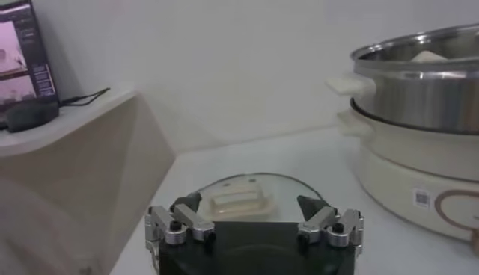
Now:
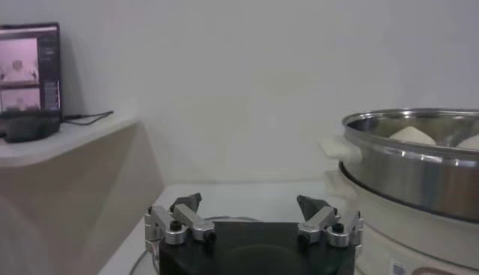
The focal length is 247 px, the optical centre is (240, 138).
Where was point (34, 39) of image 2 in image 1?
[10, 23]
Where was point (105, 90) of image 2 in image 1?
[97, 67]
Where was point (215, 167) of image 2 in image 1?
[222, 128]
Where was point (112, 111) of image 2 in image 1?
[109, 88]
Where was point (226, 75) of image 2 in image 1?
[219, 30]
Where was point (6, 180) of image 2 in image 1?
[24, 172]
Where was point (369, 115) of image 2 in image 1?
[379, 47]
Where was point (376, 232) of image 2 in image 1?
[396, 165]
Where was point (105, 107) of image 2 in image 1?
[100, 85]
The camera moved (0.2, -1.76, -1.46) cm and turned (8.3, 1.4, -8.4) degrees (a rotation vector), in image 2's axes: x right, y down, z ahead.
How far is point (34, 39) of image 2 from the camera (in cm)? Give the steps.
Match in image 1: (10, 23)
Lens distortion: small
Without the rotation = (10, 23) rotated by (-8.3, -1.4, 8.4) degrees = (30, 31)
Disparity in y = 31 - 39 = -8 px, too small to triangulate
Estimated depth ~ 65.1 cm
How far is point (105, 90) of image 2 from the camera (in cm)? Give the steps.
Match in image 1: (97, 67)
Lens distortion: small
Without the rotation = (97, 67) rotated by (-8.3, -1.4, 8.4) degrees = (103, 84)
Disparity in y = 84 - 90 = -6 px, too small to triangulate
Estimated depth ~ 68.3 cm
